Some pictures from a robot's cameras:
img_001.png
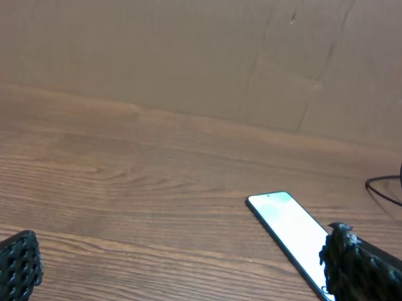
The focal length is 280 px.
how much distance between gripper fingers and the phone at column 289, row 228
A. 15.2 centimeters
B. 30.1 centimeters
B
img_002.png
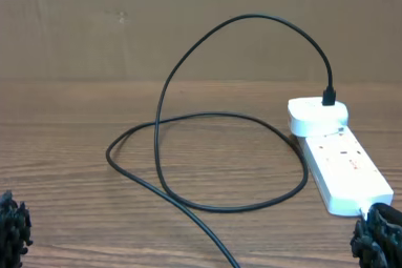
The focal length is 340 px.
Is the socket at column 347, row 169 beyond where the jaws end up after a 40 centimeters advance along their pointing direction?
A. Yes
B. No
B
